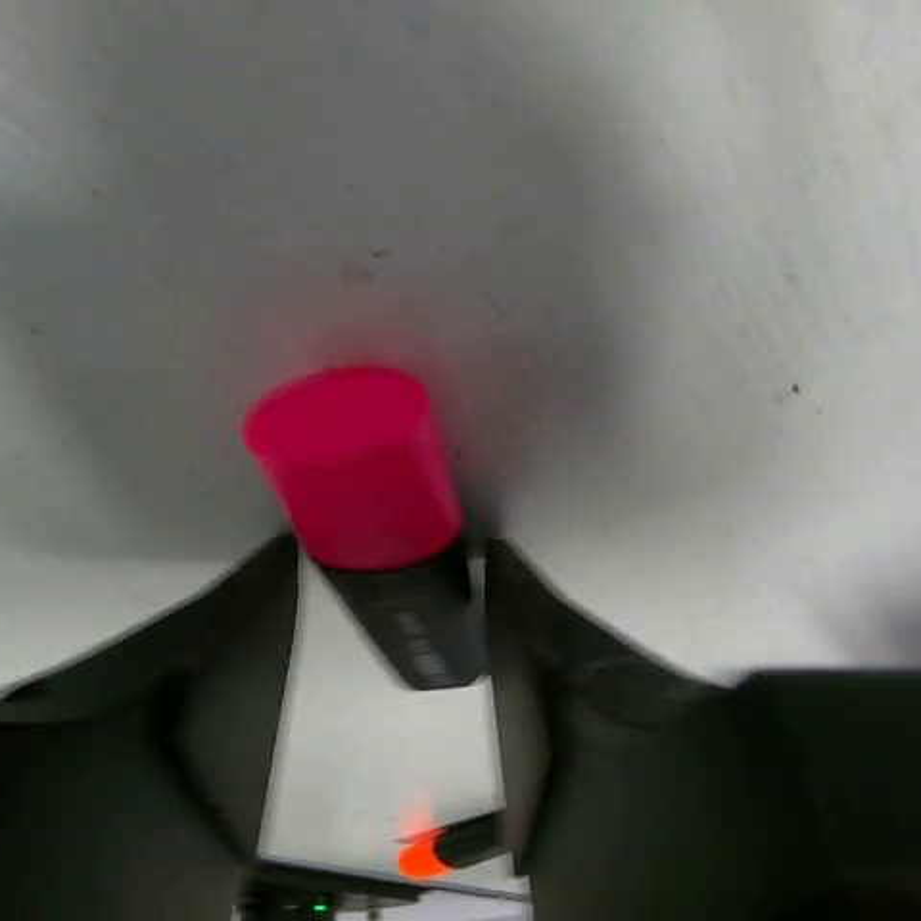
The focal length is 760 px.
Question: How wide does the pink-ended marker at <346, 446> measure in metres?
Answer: Around 0.025 m, I'd say.

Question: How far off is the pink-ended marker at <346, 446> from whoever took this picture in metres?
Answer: That's 0.104 m.

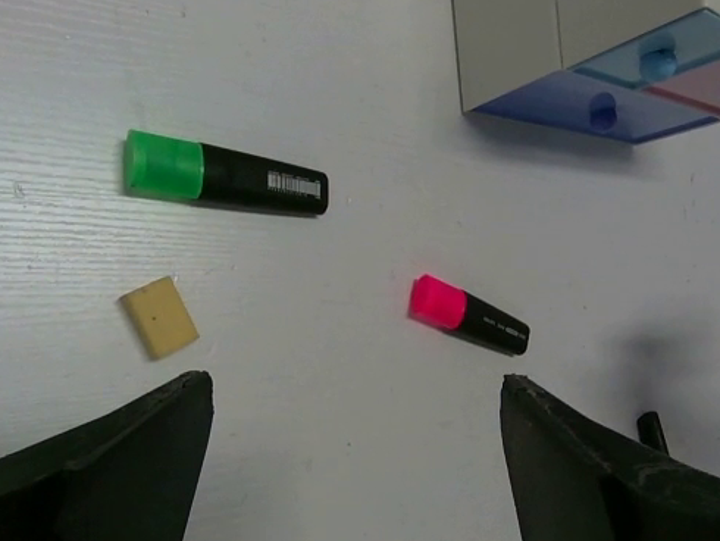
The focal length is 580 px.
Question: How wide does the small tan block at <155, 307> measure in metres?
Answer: Around 0.023 m, I'd say.

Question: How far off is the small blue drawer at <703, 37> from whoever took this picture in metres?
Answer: That's 0.304 m.

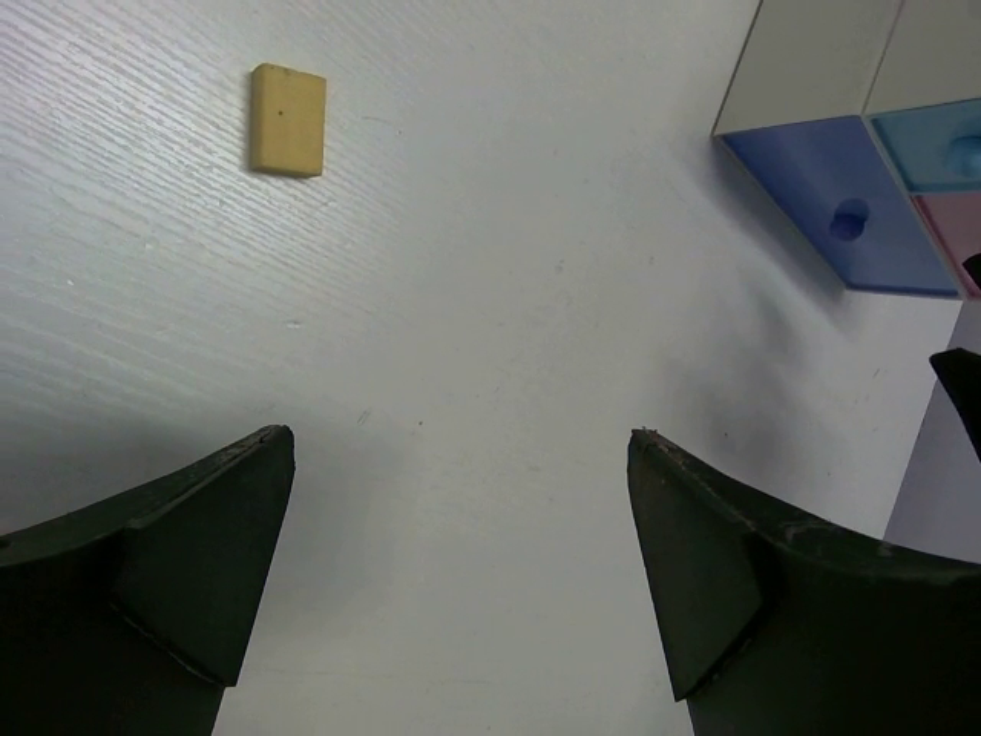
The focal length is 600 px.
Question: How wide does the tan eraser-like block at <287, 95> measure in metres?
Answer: Around 0.023 m, I'd say.

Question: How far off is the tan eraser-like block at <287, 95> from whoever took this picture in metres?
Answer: That's 0.197 m.

